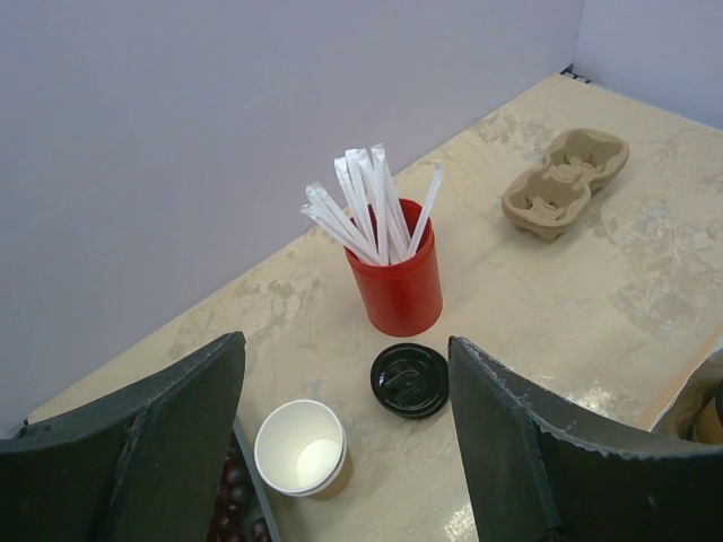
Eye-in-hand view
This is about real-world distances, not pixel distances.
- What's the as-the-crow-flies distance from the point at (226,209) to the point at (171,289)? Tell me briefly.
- About 5.9 inches, straight-line.
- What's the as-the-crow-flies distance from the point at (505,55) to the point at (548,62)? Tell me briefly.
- About 5.5 inches, straight-line.
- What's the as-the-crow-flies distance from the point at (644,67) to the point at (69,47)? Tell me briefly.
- About 35.2 inches, straight-line.
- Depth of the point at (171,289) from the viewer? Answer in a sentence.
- Its depth is about 25.8 inches.
